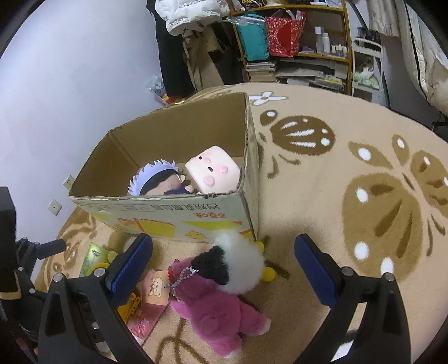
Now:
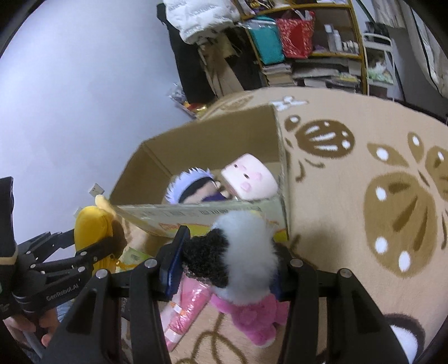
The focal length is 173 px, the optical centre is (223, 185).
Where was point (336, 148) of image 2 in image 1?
[314, 145]
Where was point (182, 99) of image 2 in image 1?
[161, 91]
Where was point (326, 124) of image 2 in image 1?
[305, 120]
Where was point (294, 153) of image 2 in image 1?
[267, 148]
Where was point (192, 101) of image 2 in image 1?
[171, 94]
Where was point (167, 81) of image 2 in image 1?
[149, 74]
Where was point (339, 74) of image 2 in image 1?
[324, 75]
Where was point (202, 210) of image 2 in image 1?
[154, 204]
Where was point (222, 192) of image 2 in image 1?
[186, 187]
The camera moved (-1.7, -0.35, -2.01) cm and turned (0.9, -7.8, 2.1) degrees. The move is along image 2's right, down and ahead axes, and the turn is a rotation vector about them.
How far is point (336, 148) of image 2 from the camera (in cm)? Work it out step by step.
Same point in image 1: (314, 145)
Lens distortion: too large to triangulate
Depth by eye ≈ 24.9 cm
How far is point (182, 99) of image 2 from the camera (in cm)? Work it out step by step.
Same point in image 1: (161, 91)
Lens distortion: too large to triangulate
Depth by eye ≈ 108.8 cm
